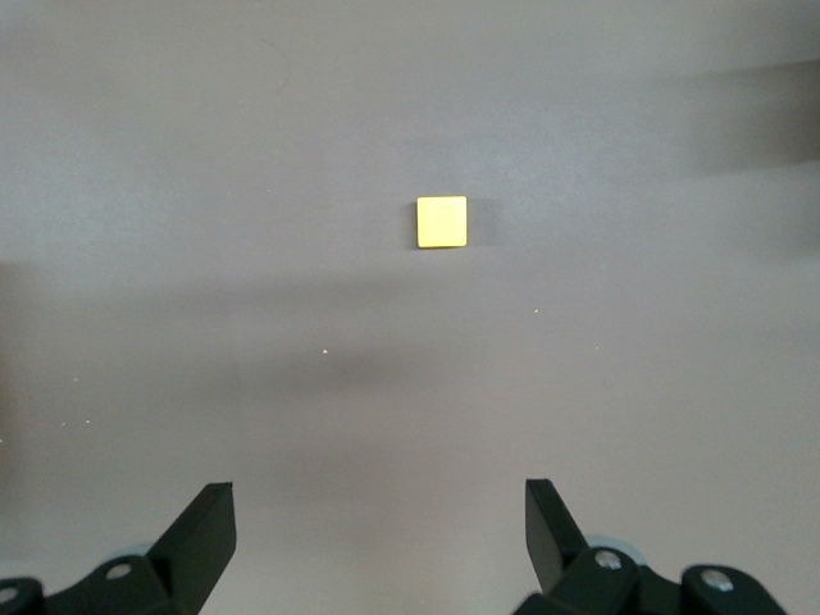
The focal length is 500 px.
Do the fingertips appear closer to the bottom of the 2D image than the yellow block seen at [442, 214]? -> yes
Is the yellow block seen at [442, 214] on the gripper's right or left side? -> right
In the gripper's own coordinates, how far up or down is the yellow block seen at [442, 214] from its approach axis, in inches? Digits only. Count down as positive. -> -4.5
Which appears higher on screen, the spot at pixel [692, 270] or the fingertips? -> the spot at pixel [692, 270]
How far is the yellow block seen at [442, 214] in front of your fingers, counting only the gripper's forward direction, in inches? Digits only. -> 13.8
